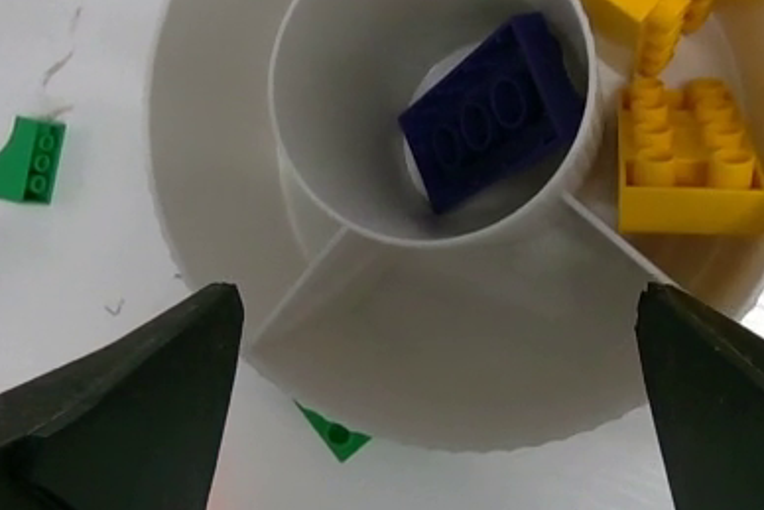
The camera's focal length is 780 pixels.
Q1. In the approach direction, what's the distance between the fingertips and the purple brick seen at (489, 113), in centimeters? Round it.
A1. about 6 centimeters

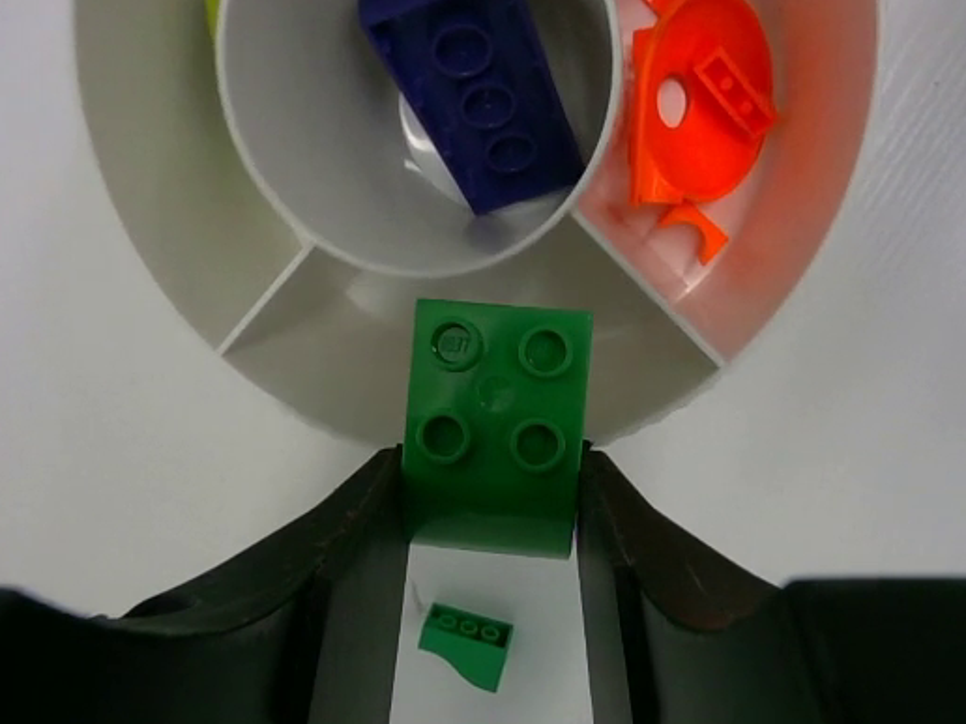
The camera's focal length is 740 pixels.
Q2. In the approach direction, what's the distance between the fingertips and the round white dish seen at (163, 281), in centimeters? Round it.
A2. about 3 centimeters

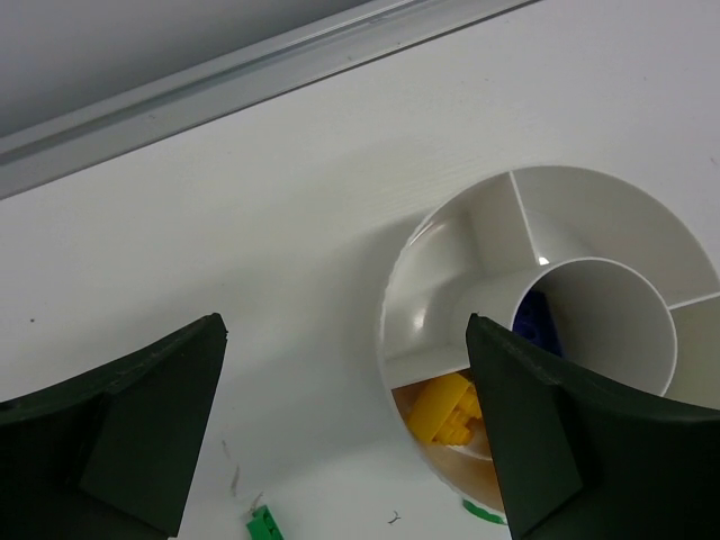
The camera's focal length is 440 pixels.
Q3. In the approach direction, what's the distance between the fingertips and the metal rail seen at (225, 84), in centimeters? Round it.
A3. about 20 centimeters

